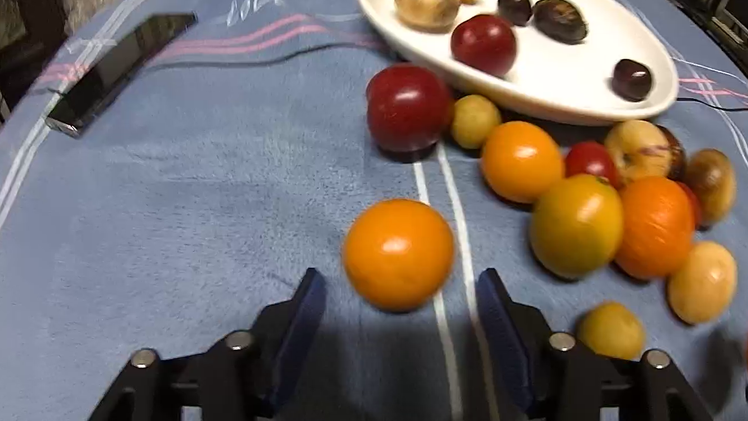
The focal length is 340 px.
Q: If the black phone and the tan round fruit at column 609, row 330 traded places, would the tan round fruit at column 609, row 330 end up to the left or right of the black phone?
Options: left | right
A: left
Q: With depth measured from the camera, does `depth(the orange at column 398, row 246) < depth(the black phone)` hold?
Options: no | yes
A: yes
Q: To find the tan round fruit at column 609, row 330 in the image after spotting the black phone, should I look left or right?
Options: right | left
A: right
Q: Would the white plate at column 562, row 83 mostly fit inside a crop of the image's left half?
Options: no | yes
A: no
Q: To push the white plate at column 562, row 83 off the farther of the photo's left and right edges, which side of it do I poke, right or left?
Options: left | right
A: right
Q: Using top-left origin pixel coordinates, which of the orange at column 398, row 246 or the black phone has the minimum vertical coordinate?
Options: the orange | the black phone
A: the black phone
